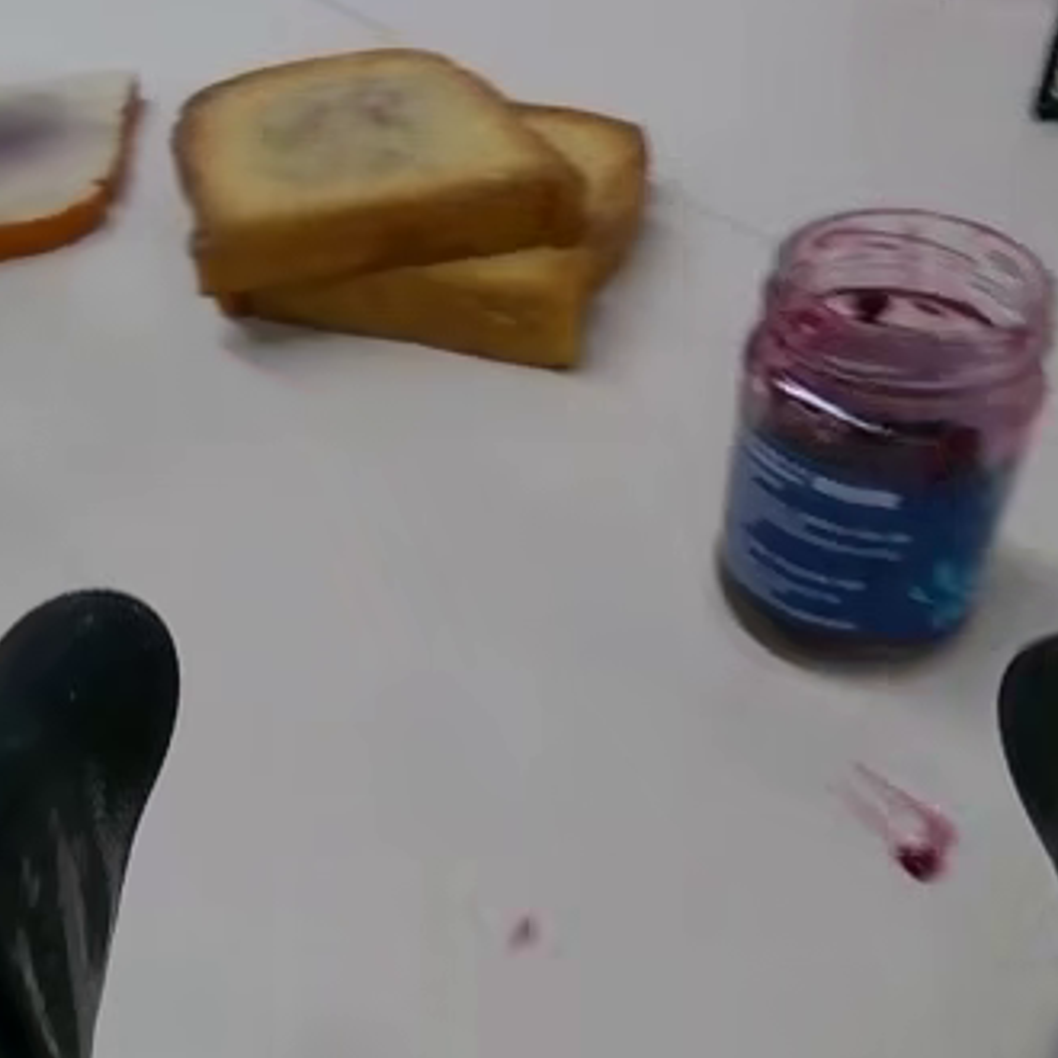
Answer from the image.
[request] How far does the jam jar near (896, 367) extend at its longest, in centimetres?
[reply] 8.7cm end to end.
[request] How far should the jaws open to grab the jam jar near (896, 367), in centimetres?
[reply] 5.2cm wide.
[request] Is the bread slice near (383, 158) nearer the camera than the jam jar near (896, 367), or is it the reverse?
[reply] It looks like the jam jar is nearer.
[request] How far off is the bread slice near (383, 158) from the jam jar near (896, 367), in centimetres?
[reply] Around 19.6cm.
